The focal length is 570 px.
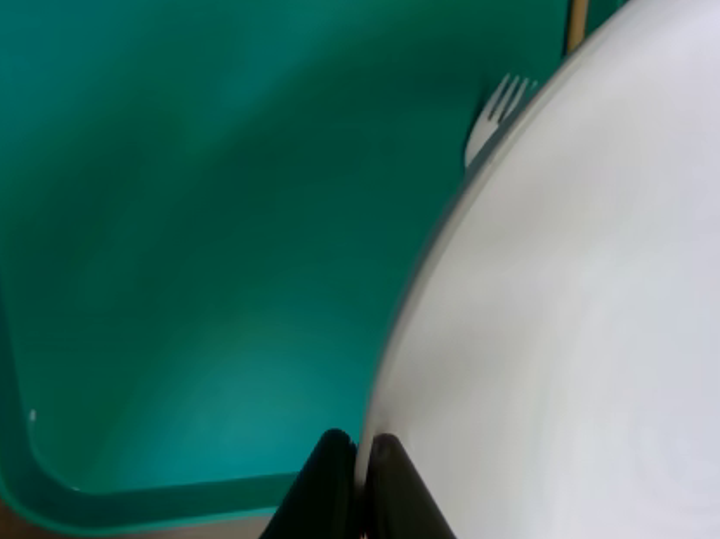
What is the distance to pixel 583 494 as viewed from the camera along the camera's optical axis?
13.7 cm

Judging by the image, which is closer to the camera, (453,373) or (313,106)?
(453,373)

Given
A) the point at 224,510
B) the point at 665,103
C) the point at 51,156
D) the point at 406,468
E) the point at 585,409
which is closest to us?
the point at 406,468

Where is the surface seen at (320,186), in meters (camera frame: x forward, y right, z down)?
(0.269, -0.019, -0.040)

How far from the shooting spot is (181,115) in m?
0.25

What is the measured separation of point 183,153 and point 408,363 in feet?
0.63

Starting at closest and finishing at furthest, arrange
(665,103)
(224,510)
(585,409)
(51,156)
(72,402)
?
(665,103) < (585,409) < (51,156) < (72,402) < (224,510)

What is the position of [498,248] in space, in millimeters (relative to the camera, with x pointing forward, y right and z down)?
(99, 24, -4)

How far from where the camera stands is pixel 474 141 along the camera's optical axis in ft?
0.91

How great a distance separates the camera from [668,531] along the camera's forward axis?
155mm

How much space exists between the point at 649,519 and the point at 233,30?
9.15 inches

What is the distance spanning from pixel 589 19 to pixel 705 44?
0.19 metres

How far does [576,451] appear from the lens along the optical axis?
13.2 centimetres

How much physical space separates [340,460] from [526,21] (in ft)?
0.81

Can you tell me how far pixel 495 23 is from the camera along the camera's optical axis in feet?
0.86

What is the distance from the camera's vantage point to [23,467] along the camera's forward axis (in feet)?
0.91

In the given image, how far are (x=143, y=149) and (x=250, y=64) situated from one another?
6.1 centimetres

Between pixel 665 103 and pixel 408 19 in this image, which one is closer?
pixel 665 103

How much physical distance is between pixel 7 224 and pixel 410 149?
7.29 inches

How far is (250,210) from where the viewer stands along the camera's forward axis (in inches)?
10.49

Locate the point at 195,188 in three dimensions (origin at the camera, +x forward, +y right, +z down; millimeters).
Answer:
(258, -76, -37)

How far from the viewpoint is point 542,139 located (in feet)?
0.30

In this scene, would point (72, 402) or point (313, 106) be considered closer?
point (313, 106)
